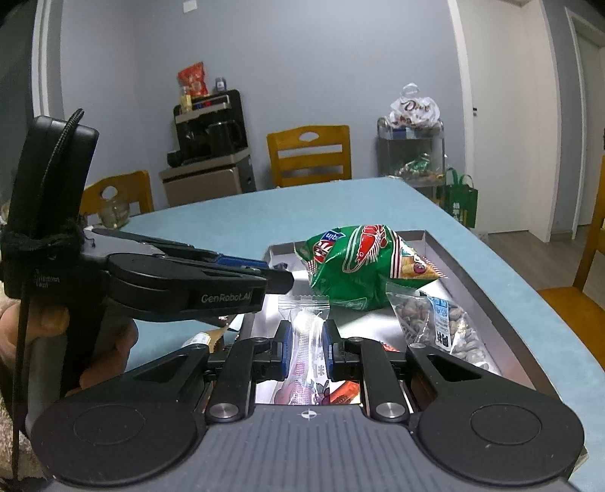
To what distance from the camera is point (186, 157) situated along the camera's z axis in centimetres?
140.5

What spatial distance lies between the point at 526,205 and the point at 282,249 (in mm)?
2304

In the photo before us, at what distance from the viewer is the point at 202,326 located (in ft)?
0.884

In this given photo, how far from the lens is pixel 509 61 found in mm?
1204

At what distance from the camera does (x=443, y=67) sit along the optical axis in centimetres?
121.6

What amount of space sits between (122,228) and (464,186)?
65.25 inches

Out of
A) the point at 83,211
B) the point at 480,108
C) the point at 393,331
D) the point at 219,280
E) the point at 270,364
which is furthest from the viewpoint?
the point at 480,108

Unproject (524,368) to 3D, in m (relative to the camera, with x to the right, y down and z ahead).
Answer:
(0.138, 0.069, 0.131)

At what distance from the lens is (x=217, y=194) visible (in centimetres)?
126.0

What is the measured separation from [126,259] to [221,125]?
4.695ft

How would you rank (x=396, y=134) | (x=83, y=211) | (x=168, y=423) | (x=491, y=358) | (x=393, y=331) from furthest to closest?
(x=396, y=134), (x=83, y=211), (x=393, y=331), (x=491, y=358), (x=168, y=423)

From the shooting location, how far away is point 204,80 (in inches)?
51.47

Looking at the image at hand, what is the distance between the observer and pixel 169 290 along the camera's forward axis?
0.359 ft

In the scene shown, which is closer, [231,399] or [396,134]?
[231,399]

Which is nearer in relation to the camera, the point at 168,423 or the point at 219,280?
the point at 168,423

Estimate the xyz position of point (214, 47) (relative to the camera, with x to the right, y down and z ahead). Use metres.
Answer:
(-0.548, -1.230, 1.213)

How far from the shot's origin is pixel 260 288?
152 mm

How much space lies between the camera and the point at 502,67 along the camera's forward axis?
4.049 ft

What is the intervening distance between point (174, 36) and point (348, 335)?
1.905m

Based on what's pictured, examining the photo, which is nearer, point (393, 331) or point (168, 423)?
point (168, 423)

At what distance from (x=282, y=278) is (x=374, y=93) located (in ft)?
4.976

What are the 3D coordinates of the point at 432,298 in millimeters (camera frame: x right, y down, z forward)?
(94, 29, 200)

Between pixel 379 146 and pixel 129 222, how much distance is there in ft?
4.351
